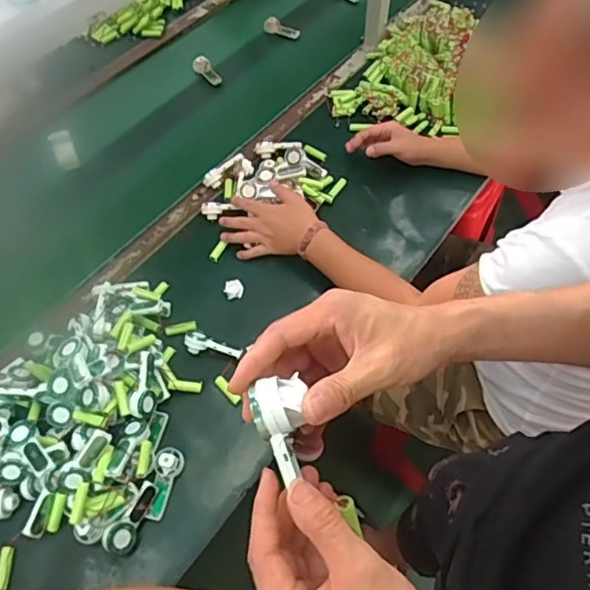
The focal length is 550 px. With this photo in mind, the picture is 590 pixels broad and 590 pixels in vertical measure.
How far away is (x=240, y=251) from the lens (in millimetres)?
998

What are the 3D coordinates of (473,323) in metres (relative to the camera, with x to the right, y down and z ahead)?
(0.126, 0.020, 0.395)

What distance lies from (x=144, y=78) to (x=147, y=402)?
2.678 feet

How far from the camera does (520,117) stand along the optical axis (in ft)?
3.480

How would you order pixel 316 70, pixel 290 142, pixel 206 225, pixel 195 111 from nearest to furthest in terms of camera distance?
pixel 206 225 < pixel 290 142 < pixel 195 111 < pixel 316 70

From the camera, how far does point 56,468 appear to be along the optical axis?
75.1 cm

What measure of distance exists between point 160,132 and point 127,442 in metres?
0.726

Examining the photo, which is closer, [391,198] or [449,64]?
[391,198]

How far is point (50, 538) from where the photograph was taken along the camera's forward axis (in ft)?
2.460

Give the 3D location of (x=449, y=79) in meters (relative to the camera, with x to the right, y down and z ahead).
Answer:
(0.329, -0.457, 1.159)

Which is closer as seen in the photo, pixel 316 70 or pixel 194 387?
pixel 194 387

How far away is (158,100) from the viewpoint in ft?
4.051

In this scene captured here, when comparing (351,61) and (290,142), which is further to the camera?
(351,61)

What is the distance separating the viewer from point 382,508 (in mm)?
1472

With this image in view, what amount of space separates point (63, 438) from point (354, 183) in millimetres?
684

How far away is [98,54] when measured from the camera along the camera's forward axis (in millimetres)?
1334

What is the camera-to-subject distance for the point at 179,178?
1.232 m

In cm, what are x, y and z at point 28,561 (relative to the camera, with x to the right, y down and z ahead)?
(-34.7, 34.6, 73.5)

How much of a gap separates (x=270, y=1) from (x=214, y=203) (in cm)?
81.3

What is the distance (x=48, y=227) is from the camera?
45.42 inches

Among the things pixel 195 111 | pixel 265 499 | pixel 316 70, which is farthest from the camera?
pixel 316 70

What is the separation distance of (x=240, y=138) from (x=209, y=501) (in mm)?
830

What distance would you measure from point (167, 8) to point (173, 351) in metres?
1.013
